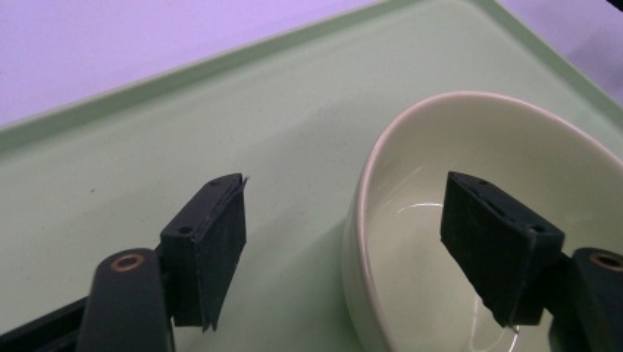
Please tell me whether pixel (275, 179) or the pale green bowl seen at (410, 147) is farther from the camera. pixel (275, 179)
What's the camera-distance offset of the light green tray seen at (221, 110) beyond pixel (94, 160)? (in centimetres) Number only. 2.7
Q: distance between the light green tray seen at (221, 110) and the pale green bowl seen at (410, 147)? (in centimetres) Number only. 9.6
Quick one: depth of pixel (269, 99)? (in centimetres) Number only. 17.6
